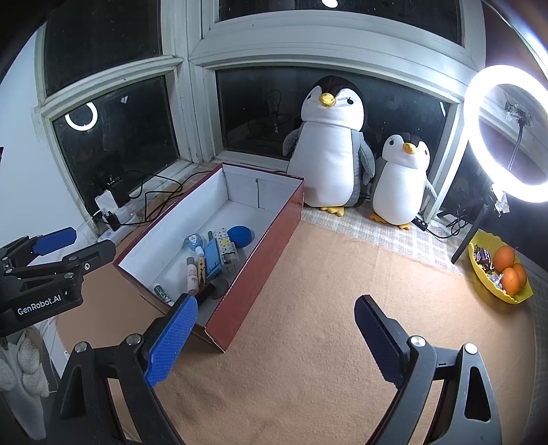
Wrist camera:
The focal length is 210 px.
Estimate the distance from the camera to point column 377, row 239. In cm, please. -> 41.9 cm
in the picture how much farther away point column 324, row 161 is than point column 203, row 272
In cm, please. -> 5.3 cm
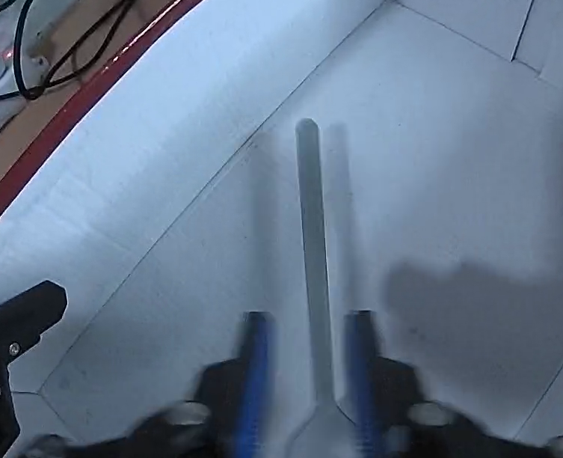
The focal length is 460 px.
Estimate the distance from the camera to point column 379, row 121. In cm, please. -> 22.1 cm
in the picture how much farther away point column 150, row 397 is than point column 54, row 127
In cm, please. -> 6.5 cm
